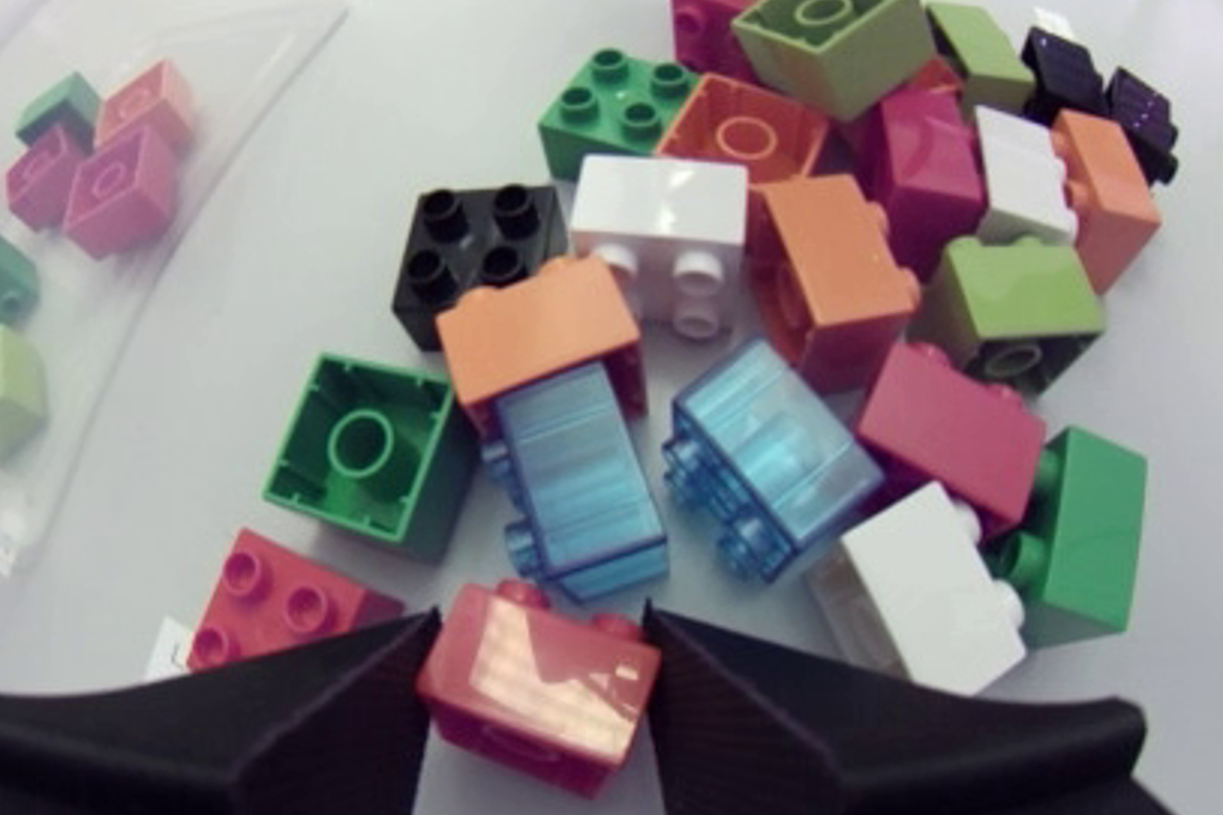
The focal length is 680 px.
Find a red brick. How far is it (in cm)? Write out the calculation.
Location: (542, 684)
Endpoints: (437, 642), (638, 723)
Size in the image = √((638 − 437)² + (723 − 642)²) = 217 px
Actual size ≈ 3.0 cm
Distance from the camera = focal length × actual size / size in the image = 680 × 3.0 / 217 = 9.4 cm
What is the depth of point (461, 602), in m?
0.096
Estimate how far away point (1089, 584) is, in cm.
8.0
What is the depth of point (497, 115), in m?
0.176
